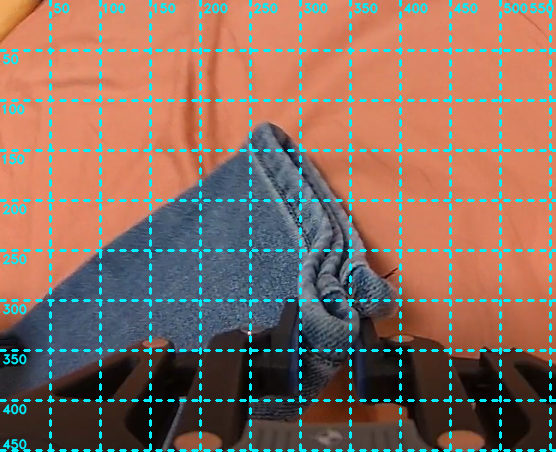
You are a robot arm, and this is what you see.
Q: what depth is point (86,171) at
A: 39.3 centimetres
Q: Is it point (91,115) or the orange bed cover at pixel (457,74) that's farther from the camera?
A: point (91,115)
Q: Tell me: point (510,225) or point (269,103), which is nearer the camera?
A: point (510,225)
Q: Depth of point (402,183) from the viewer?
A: 25.8 centimetres
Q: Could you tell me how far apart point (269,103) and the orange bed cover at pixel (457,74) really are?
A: 14.0 centimetres
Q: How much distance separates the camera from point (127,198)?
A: 35.4 centimetres
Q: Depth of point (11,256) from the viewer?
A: 39.5 centimetres
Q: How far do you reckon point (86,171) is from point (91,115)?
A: 7.4 centimetres
